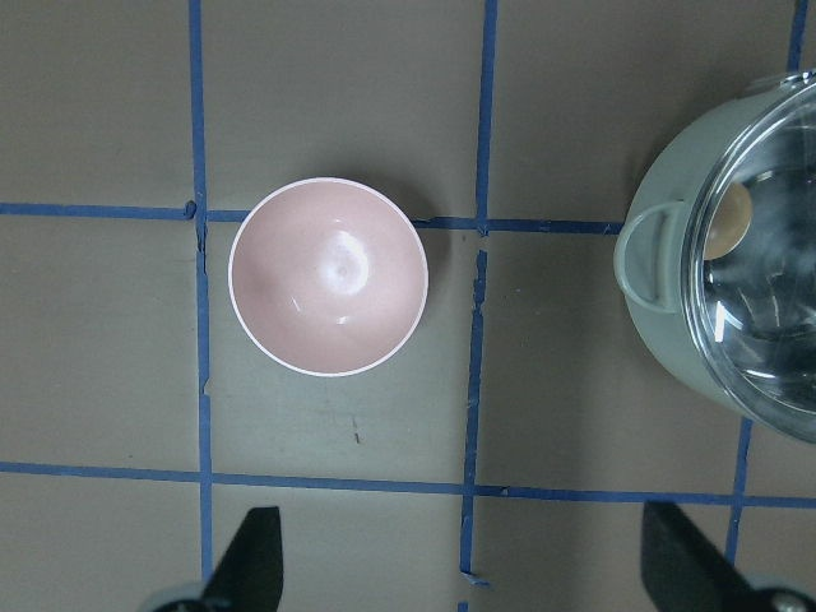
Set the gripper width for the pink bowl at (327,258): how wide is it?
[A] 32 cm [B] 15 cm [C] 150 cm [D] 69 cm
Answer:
B
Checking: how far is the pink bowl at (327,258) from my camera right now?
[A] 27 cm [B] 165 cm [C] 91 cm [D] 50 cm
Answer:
D
